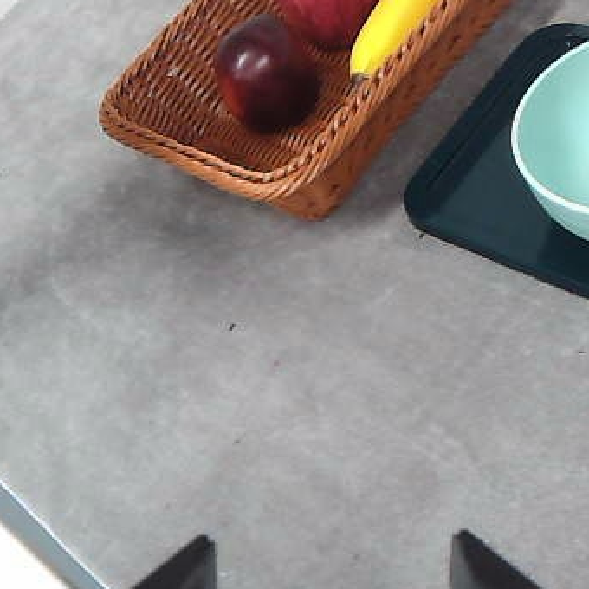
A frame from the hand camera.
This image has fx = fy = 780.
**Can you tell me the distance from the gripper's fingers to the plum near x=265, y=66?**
~42.0 cm.

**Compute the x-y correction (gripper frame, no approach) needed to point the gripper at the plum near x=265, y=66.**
3.9 cm to the left, 7.3 cm up.

